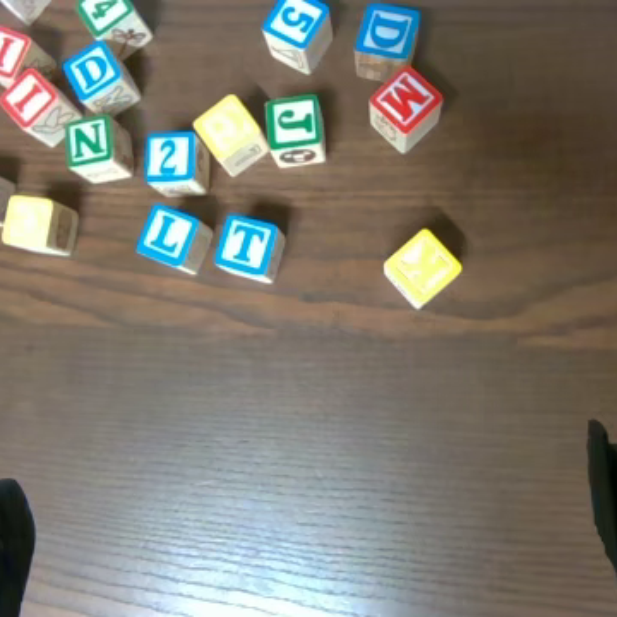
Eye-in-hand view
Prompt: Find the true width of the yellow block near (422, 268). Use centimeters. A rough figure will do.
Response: Approx. 3 cm

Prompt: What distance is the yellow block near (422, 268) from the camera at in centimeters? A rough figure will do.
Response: Approx. 29 cm

